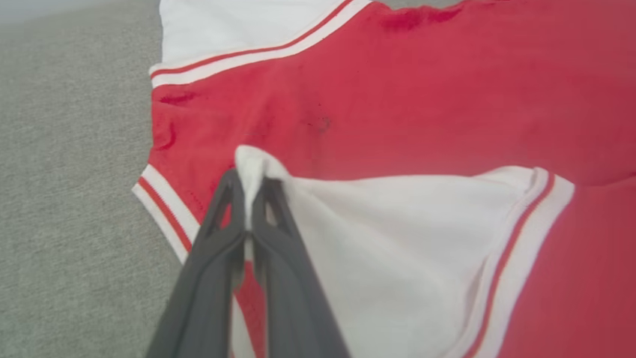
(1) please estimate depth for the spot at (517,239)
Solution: About 0.184 meters.
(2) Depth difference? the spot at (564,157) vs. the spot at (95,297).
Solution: About 0.077 meters.
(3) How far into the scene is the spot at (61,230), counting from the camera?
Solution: About 0.157 meters.
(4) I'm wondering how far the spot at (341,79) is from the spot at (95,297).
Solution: About 0.180 meters.
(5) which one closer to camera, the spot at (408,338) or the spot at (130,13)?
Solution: The spot at (408,338).
